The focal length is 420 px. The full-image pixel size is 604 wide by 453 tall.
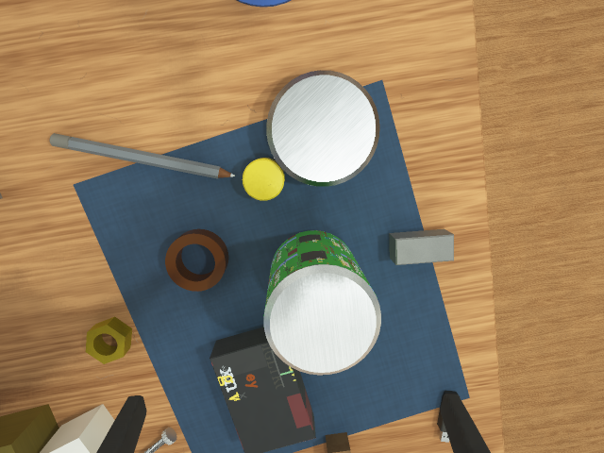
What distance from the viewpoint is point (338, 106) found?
12.00 inches

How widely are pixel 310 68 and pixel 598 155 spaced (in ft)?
4.231

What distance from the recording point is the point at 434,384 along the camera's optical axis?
0.391m

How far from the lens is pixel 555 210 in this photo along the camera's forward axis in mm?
1291

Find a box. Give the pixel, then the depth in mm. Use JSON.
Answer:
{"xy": [261, 393], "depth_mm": 350}

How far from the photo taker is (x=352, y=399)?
0.391 meters

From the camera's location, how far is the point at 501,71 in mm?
1204

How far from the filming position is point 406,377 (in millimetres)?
388

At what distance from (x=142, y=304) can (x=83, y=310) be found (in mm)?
53

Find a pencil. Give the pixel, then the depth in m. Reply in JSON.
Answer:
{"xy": [138, 156], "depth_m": 0.332}

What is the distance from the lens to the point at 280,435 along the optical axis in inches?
14.13

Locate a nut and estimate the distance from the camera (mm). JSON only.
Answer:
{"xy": [104, 348], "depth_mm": 366}

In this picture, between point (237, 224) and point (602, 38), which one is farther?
point (602, 38)

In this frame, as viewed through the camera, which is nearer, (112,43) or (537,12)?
(112,43)

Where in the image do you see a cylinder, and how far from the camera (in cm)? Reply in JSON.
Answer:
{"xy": [263, 178], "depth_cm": 32.5}

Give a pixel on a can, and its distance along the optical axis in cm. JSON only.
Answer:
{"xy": [319, 305], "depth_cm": 25.5}

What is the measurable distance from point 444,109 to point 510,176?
1.059 meters

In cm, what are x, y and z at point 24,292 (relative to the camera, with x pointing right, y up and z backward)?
(-24.1, -5.7, -36.2)

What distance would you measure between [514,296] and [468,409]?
108.3cm

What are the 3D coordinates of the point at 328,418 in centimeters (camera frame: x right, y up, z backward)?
(2.5, -18.2, -39.4)

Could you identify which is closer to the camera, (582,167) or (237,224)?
(237,224)

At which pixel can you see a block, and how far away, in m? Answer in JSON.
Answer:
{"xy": [421, 246], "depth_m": 0.339}

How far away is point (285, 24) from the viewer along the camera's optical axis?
0.326m
